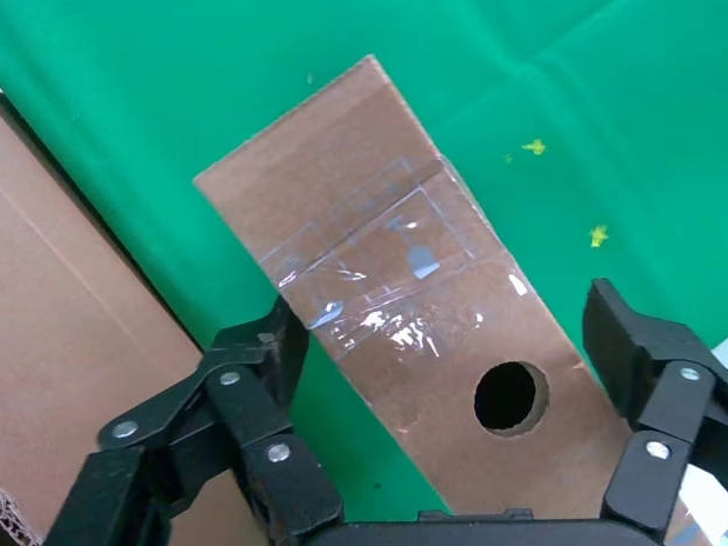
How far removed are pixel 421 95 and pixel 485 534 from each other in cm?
24.8

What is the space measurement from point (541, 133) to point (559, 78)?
3.0cm

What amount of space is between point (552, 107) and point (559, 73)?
18 mm

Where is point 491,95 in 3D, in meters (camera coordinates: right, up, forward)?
(0.071, 0.098, 0.273)

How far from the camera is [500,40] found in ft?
0.889

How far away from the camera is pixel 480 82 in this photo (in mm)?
274

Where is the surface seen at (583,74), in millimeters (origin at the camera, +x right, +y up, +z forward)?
(120, 108, 267)

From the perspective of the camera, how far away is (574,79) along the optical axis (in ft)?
0.876

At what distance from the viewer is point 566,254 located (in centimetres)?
27.8

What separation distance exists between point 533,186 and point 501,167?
0.82 inches

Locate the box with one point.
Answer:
(407,264)

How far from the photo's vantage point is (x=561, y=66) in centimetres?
26.7

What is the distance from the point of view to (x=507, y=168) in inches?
10.86

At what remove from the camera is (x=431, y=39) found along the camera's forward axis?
0.898ft

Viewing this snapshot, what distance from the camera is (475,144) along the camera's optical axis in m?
0.277
